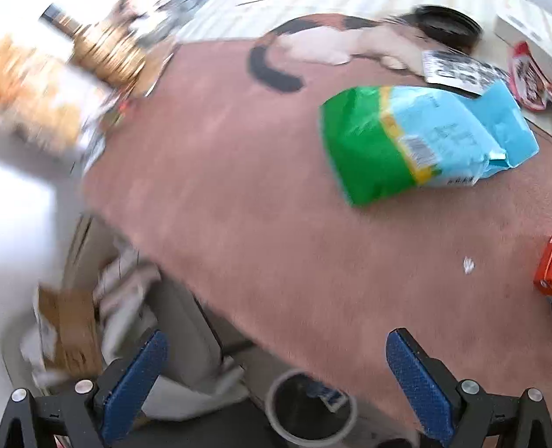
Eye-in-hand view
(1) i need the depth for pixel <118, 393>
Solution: 59 mm
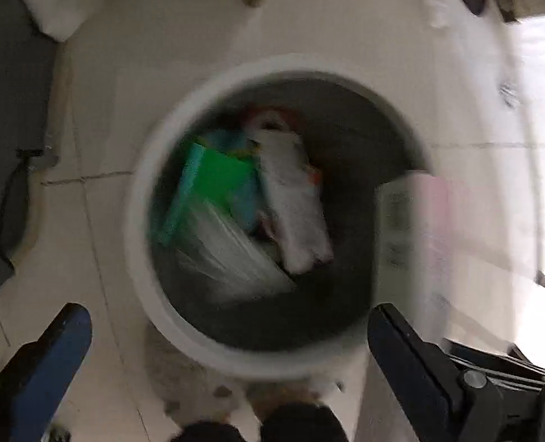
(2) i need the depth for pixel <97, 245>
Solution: 441 mm
